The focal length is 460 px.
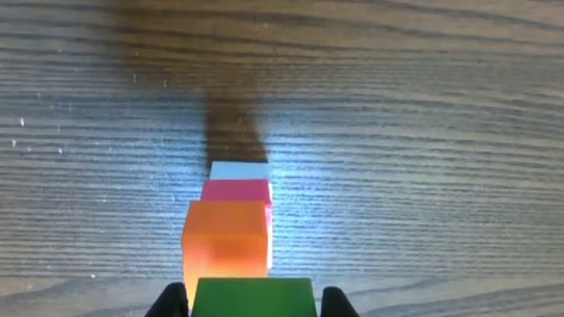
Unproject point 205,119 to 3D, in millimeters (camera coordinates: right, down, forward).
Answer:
(-34, -17, 204)

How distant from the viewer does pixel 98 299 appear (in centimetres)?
22.6

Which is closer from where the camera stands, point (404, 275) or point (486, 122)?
point (486, 122)

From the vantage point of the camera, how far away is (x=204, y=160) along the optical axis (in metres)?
0.210

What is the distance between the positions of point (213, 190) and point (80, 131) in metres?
0.075

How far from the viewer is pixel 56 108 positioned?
0.197 meters

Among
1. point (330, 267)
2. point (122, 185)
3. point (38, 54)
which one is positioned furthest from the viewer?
point (330, 267)

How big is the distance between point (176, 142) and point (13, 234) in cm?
9.3

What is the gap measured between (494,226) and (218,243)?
0.155 m

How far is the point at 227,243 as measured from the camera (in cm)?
14.2

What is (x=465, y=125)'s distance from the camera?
0.710 feet

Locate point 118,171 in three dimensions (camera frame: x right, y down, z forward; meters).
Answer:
(-0.076, 0.006, 0.208)

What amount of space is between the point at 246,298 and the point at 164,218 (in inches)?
5.38

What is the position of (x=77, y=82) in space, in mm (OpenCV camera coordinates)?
(-89, -33, 194)

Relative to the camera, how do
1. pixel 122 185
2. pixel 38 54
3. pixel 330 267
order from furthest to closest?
pixel 330 267, pixel 122 185, pixel 38 54

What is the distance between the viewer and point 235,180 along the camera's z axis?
181 millimetres

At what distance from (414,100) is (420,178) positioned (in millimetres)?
38

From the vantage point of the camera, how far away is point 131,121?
0.202 meters

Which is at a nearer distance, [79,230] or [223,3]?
[223,3]

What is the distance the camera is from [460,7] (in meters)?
0.201

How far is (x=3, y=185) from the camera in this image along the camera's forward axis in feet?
0.671

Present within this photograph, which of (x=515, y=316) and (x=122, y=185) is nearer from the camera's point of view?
(x=122, y=185)

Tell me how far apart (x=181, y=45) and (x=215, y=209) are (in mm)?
81
